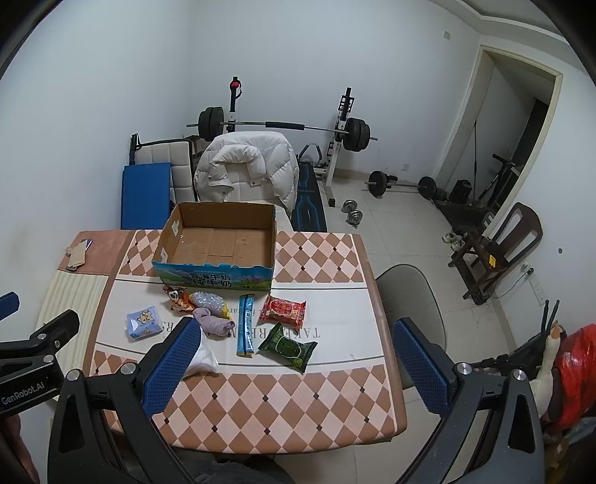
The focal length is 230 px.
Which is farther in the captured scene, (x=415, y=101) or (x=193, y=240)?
(x=415, y=101)

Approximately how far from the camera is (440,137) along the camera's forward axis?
6.793ft

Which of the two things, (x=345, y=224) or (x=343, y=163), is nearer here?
(x=345, y=224)

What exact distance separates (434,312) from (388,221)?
1.737 meters

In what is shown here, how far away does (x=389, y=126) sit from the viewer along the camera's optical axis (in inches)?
78.87

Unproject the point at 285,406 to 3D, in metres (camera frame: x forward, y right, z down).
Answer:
(0.428, -0.024, 0.340)

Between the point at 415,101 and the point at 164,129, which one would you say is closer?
the point at 164,129

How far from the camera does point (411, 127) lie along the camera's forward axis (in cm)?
200.8

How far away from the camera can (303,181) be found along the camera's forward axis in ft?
6.447

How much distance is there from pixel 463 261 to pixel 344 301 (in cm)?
190.9

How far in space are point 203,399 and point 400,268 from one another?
0.636m

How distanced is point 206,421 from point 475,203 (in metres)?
3.930

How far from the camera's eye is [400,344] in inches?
4.00

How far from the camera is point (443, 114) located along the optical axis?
6.000 feet

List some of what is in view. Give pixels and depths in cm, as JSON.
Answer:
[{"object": "grey chair", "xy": [410, 298], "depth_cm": 57.1}]

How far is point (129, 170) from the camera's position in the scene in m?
0.943

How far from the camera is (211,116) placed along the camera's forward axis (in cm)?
149.4

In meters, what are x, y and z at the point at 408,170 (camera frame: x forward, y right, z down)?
(2.446, 1.374, -1.011)
